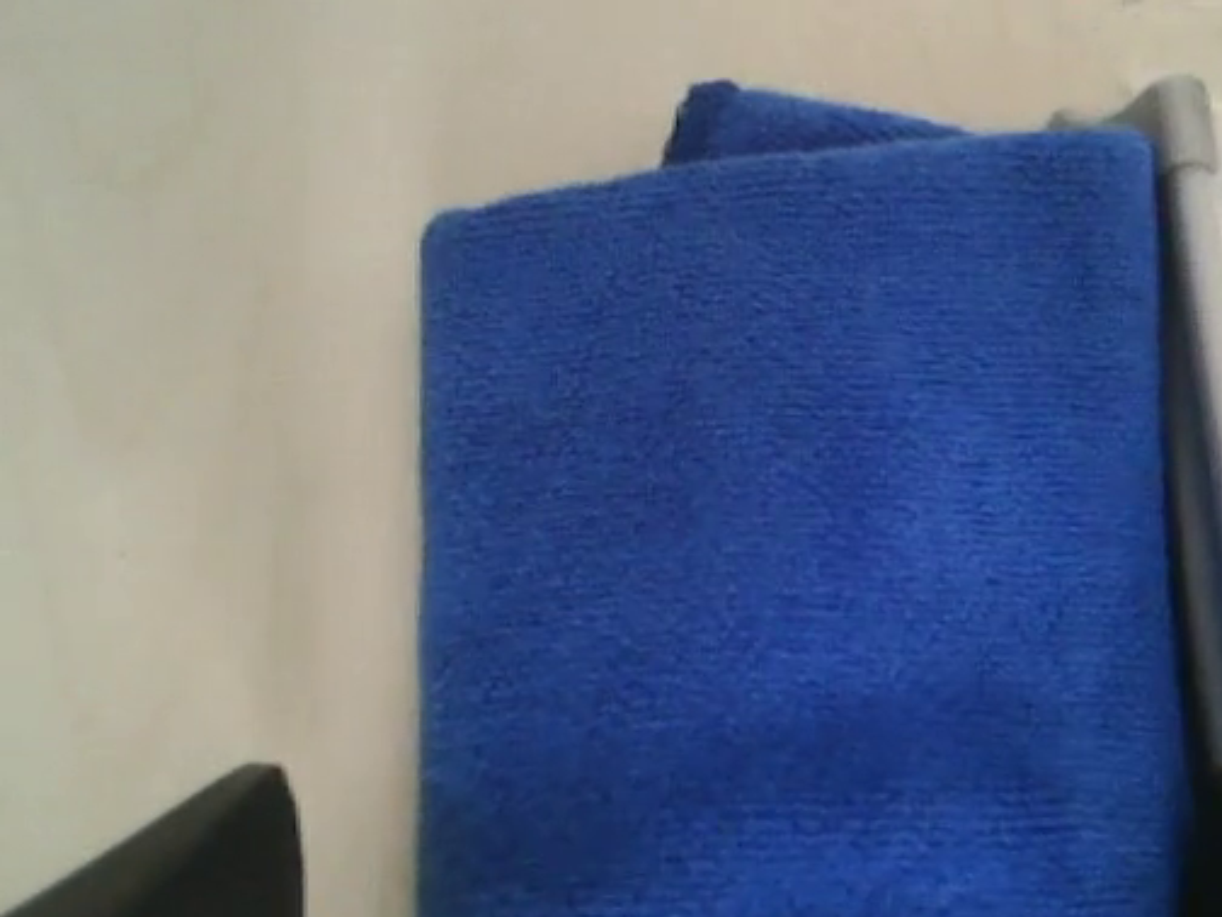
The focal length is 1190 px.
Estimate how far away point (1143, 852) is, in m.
0.119
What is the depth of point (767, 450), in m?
0.123
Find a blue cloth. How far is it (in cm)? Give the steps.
Position in the image: (806, 789)
Edges: (423, 625), (1169, 625)
Apparent span = 1169 - 423 = 746 px
True span: about 7.8 cm
Distance = focal length * true span / apparent span = 1190 * 7.8 / 746 = 12.4 cm
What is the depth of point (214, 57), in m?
0.153
